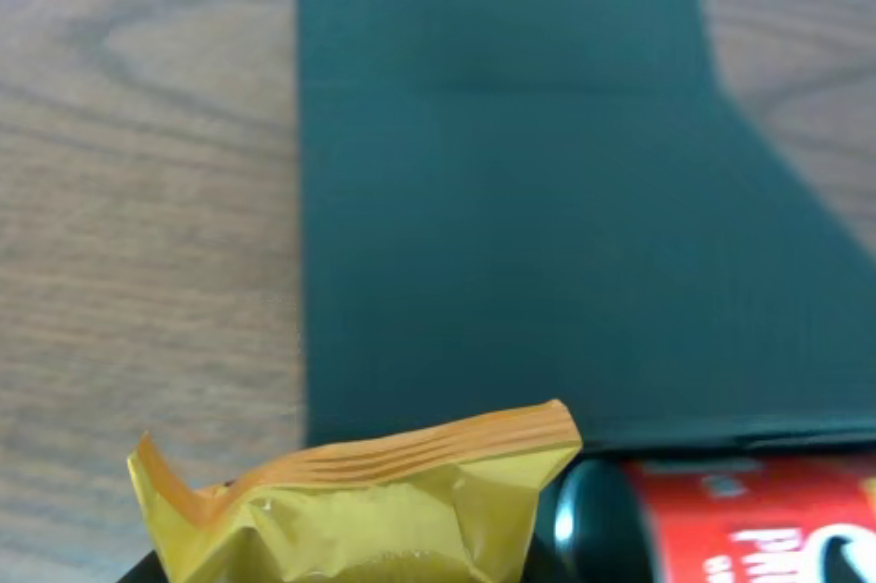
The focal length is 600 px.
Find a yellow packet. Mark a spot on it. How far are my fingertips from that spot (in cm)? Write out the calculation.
Where the fingertips would meet: pixel (344, 545), depth ~ 9.5 cm
Yellow packet: pixel (343, 558), depth ~ 7.3 cm
Ahead = object depth - fingertip depth = 7.3 - 9.5 = -2.2 cm
Right of the fingertips ~ 0.0 cm
Down from the fingertips ~ -0.7 cm
Total distance = sqrt(ahead**2 + right**2 + down**2) = sqrt((-2.2)**2 + 0.0**2 + (-0.7)**2) = 2.3 cm
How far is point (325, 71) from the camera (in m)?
0.272
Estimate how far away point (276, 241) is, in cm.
25.1
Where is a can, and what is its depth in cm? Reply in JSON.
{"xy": [760, 558], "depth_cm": 16.4}
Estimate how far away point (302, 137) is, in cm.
26.4
